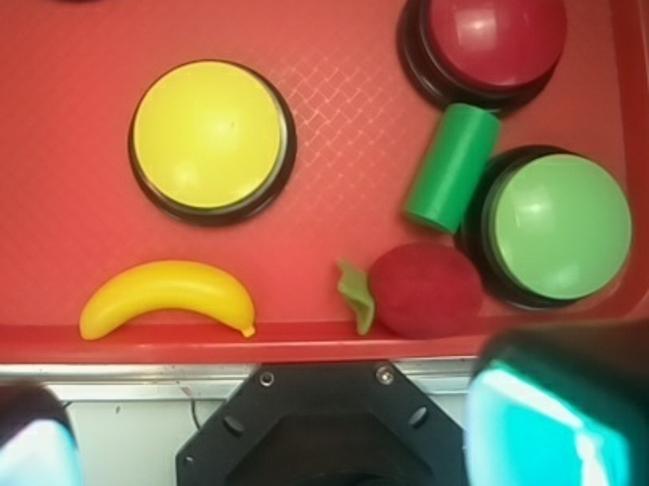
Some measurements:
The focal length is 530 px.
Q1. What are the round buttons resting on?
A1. A red tray

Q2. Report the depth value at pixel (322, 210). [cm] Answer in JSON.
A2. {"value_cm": 28.4}

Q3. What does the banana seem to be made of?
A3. Smooth plastic

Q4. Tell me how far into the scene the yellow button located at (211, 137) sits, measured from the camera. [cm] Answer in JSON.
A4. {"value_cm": 24.3}

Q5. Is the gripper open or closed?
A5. Open

